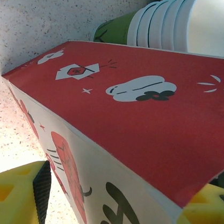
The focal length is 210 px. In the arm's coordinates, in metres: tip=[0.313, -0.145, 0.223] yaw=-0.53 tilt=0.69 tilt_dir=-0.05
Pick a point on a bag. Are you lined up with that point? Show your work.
Bag: at (155, 127)
Spot straight below the gripper: (88, 171)
Error right in the image ≈ 0.016 m
Error up in the image ≈ 0.023 m
Image right, in the arm's axes = (cos(yaw), sin(yaw)) = (cos(-0.53), sin(-0.53)) = (0.863, -0.506)
Image up, in the arm's axes = (-sin(yaw), cos(yaw)) = (0.506, 0.863)
Move = error right × image right + error up × image up = 0.016 × (0.863, -0.506) + 0.023 × (0.506, 0.863) = (0.025, 0.012) m
Target = tip + move = (0.313, -0.145) + (0.025, 0.012) = (0.338, -0.133) m
Distance to move = √(0.025² + 0.012²) = 0.028 m
Lined up (within 0.02 m)? 0.028 ≥ 0.02, so no
